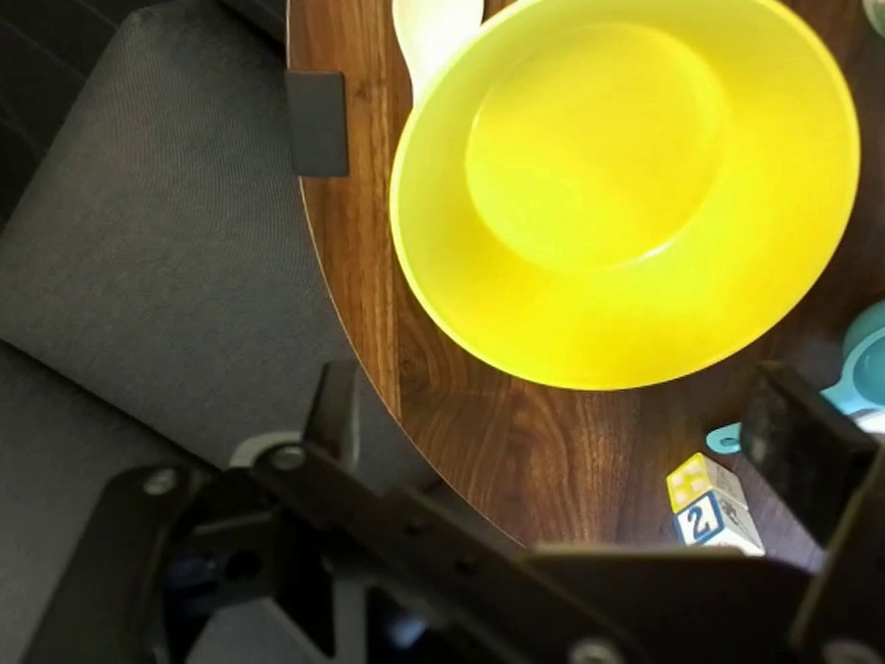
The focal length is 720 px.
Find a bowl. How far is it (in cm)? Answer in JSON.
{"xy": [625, 170], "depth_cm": 33.5}
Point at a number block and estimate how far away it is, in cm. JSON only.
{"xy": [711, 523], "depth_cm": 39.4}
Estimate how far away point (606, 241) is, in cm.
35.5
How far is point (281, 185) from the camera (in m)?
1.060
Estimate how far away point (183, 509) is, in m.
0.102
